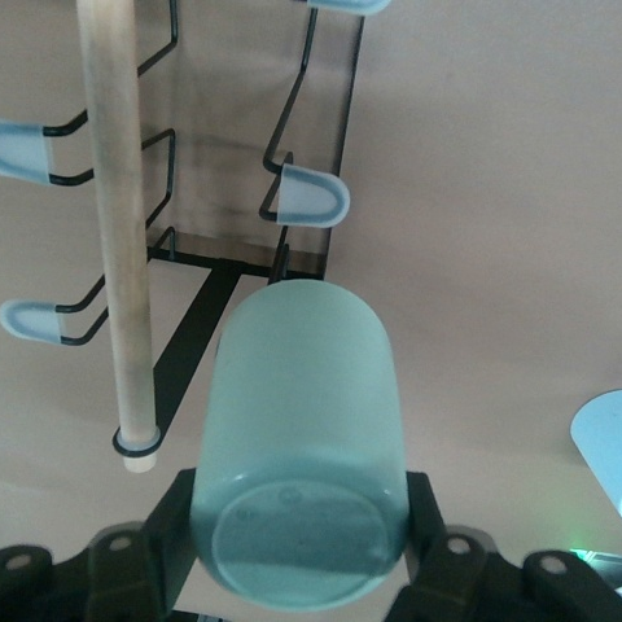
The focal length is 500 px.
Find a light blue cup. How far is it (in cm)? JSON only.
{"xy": [301, 508], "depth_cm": 11.8}
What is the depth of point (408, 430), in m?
0.44
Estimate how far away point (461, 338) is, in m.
0.38
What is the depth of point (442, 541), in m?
0.11
